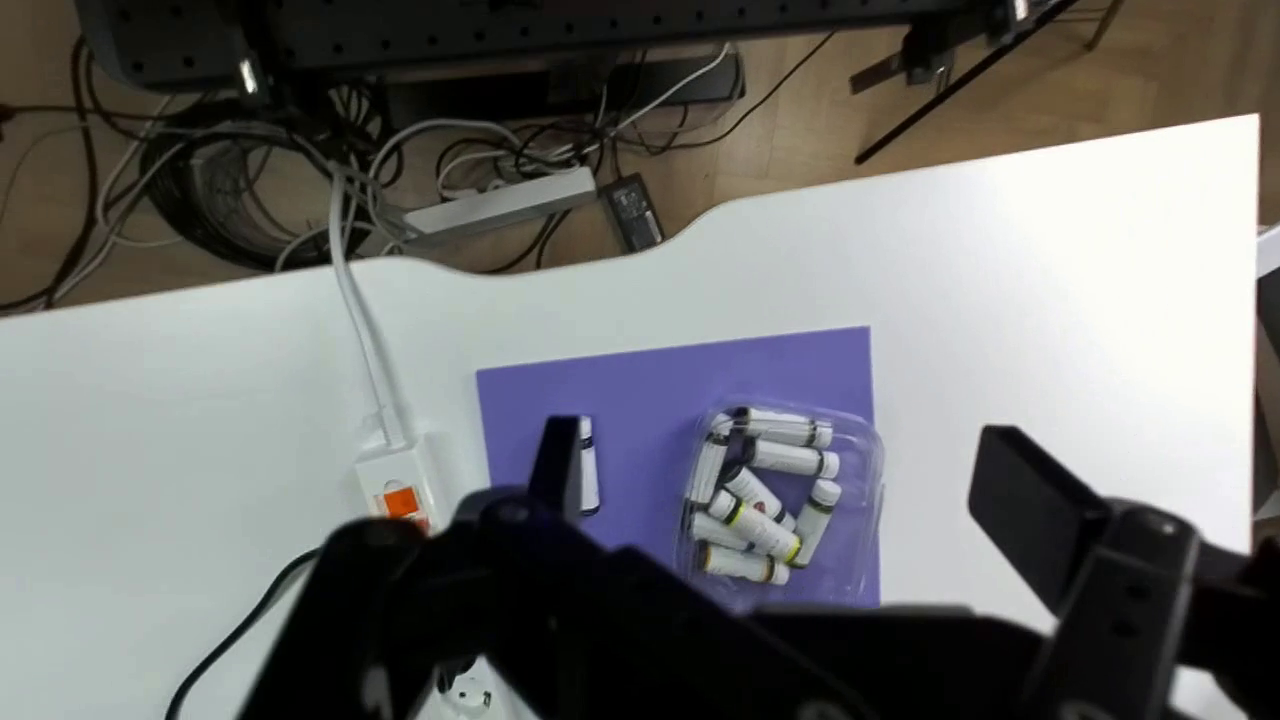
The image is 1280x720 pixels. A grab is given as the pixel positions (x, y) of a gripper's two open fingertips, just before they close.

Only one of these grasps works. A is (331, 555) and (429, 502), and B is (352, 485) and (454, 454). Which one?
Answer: B

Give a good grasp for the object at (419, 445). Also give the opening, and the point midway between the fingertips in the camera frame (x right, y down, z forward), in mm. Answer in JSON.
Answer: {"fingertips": [[337, 467], [454, 439]], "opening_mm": 89, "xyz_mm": [-189, 68, 563]}

